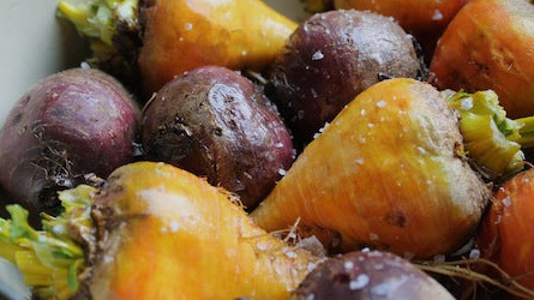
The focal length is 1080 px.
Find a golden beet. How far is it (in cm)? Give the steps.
Pixel: (383, 177)
Endpoints: (251, 215), (465, 160)
Size in pixels = √((465 - 251)² + (215 - 160)²) = 221 px
Real size ≈ 8.3 cm
Distance from the camera = focal length · real size / size in pixels = 1080 · 8.3 / 221 = 40.6 cm
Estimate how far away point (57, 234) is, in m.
0.372
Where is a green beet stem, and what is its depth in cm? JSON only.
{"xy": [504, 131], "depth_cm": 40.8}
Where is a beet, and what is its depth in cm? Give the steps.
Pixel: (219, 132)
Endpoints: (154, 97), (287, 168)
Size in pixels = √((287 - 154)² + (168 - 97)²) = 151 px
Real size ≈ 6.0 cm
Distance from the camera = focal length · real size / size in pixels = 1080 · 6.0 / 151 = 42.9 cm
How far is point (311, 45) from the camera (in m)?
0.453
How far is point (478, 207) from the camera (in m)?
0.400
